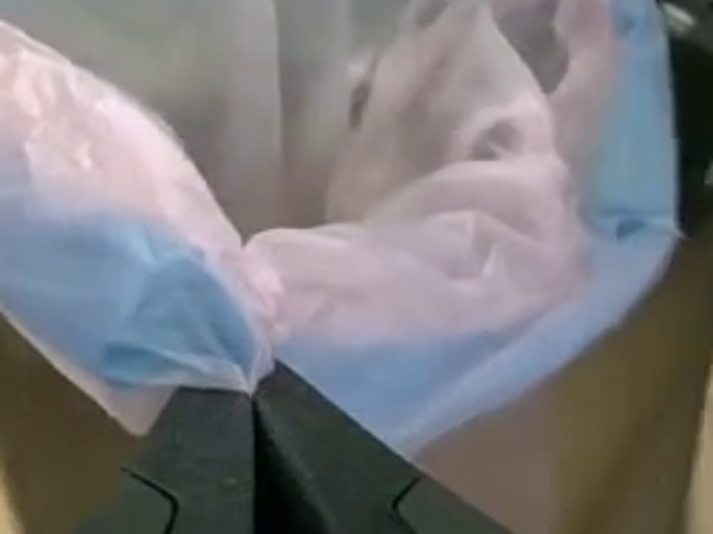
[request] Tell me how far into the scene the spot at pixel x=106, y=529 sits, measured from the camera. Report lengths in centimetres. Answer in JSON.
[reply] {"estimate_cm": 6.3}
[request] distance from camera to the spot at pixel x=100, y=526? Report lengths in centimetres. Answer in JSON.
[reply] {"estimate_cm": 6.4}
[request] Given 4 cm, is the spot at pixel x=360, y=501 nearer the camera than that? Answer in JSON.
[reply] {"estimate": false}
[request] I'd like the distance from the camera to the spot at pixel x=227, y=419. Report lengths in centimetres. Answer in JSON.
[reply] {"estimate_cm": 8.6}
